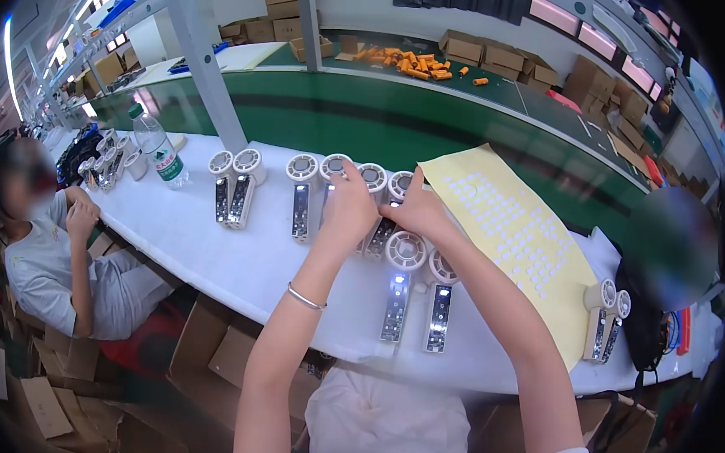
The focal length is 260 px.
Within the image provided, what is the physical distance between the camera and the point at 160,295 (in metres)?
0.70

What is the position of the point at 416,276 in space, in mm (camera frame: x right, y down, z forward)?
(82, 75, 378)

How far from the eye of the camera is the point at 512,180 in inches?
19.49

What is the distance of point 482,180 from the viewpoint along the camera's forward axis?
1.598 ft

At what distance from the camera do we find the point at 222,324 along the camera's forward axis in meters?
0.86

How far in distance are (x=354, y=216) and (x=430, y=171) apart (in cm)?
25.9

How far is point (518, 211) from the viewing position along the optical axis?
44.5 cm

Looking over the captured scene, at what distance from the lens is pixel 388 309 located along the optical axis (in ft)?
1.05

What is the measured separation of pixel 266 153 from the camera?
508mm

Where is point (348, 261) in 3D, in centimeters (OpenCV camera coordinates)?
(-2.1, 5.3, 39.2)

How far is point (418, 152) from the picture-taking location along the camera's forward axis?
2.429 ft

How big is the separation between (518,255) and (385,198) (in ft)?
0.87

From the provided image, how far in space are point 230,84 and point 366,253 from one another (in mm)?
960

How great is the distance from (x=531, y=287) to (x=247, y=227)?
0.51m

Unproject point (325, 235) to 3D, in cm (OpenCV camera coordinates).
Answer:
(-4.0, 1.0, 28.2)

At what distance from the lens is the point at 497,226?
428 millimetres
